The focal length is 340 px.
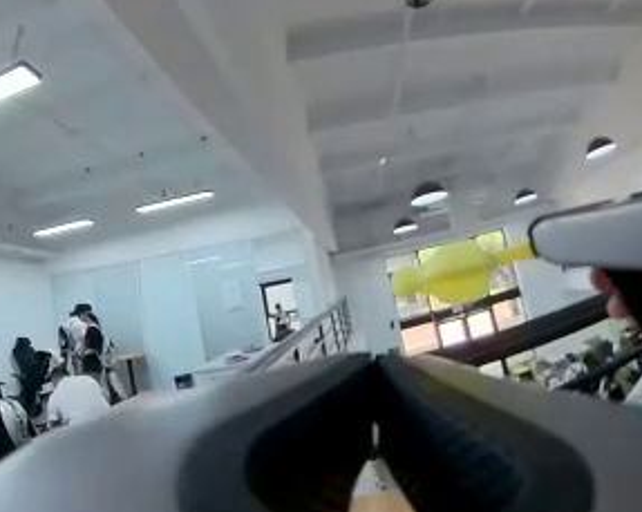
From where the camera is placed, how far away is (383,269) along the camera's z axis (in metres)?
6.35

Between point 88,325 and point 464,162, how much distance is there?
656.6cm

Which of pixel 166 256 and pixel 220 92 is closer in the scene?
pixel 220 92

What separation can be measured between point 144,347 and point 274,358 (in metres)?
4.74

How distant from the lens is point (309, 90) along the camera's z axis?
3853 mm

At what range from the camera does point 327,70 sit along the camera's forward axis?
3.50 metres

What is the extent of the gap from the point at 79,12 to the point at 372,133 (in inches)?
156.50

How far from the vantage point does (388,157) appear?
549.9 cm

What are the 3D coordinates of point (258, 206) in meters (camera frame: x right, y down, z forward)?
(-1.094, -0.832, 5.813)

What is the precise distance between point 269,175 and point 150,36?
5.396 feet

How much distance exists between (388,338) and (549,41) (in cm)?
548.4

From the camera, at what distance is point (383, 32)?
3.05 metres

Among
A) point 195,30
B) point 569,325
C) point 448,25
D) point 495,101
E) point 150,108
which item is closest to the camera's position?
point 569,325

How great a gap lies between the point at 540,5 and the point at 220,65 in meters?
4.01

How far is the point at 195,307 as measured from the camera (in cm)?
563.8

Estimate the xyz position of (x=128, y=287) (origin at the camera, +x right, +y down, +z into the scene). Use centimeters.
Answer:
(-333.6, 62.7, 567.4)

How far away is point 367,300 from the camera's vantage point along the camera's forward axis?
626.7 centimetres

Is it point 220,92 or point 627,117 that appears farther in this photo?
point 627,117

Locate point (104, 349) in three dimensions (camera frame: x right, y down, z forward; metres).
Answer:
(-2.749, 1.265, 4.058)

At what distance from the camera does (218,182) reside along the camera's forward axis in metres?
5.43

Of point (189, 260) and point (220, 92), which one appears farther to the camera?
point (189, 260)

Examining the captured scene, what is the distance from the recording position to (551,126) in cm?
504.4

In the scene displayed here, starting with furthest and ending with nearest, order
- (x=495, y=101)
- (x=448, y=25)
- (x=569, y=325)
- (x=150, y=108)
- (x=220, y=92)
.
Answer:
1. (x=495, y=101)
2. (x=150, y=108)
3. (x=448, y=25)
4. (x=220, y=92)
5. (x=569, y=325)
